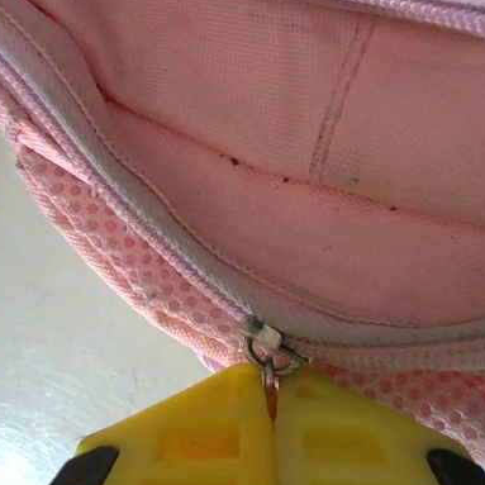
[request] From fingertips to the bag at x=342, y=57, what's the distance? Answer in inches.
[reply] 3
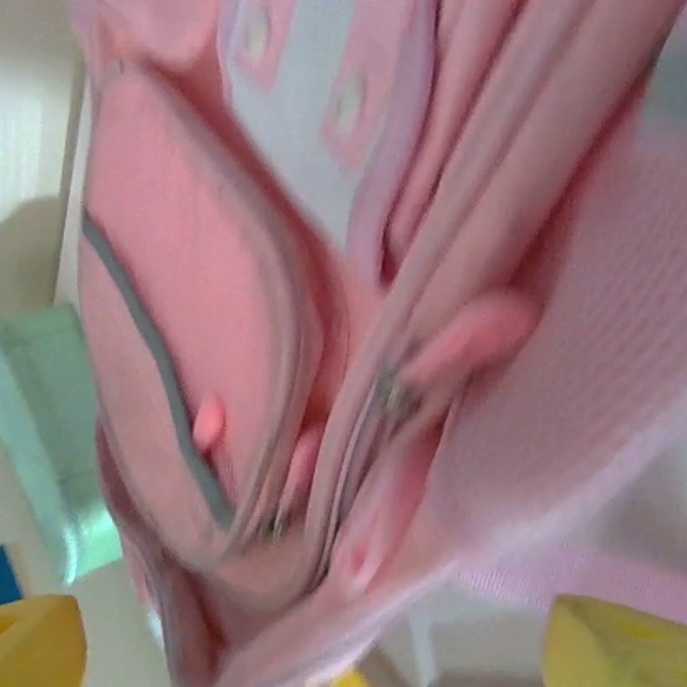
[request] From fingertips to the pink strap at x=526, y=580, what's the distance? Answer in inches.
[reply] 7
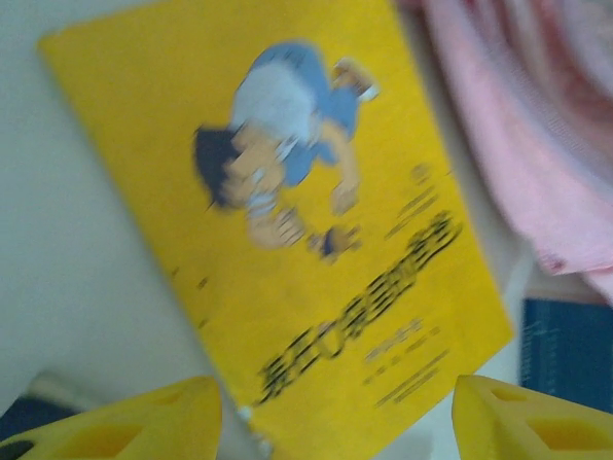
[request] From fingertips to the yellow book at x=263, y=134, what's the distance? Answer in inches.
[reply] 5
